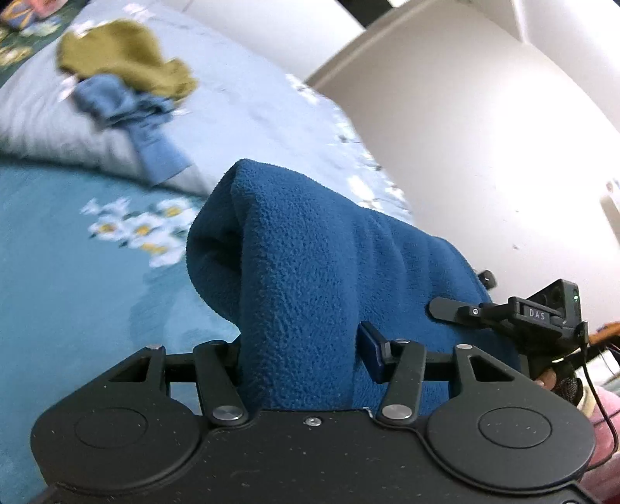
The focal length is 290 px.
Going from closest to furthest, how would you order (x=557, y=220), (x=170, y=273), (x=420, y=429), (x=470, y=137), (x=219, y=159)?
(x=420, y=429)
(x=170, y=273)
(x=219, y=159)
(x=557, y=220)
(x=470, y=137)

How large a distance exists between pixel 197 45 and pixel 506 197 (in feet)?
7.44

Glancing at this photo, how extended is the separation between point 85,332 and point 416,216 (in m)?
2.42

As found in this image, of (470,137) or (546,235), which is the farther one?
(470,137)

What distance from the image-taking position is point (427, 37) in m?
2.31

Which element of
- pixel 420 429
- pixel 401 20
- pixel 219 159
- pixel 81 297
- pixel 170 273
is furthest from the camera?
pixel 401 20

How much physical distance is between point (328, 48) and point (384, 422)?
209.6 cm

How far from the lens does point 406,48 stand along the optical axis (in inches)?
97.46

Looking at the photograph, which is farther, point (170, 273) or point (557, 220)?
point (557, 220)

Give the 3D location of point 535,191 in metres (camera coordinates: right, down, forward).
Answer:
(1.750, -0.518, 1.717)

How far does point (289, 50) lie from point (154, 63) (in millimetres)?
1410

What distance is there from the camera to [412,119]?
2419mm

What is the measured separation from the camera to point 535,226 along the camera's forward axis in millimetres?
1717

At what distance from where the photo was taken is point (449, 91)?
2.19m

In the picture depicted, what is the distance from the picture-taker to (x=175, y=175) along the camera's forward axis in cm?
46.1

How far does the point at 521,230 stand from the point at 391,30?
2754 mm

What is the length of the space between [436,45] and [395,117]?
1050mm

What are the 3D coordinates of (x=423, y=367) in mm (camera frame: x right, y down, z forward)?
(35, 35, 82)

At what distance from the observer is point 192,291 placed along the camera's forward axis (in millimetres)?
431

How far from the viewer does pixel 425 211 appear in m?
2.30

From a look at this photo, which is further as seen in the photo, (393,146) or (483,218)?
(393,146)

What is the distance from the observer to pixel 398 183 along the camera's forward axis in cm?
246.0

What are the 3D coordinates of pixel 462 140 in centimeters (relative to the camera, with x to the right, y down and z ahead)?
(130.7, -101.9, 212.3)
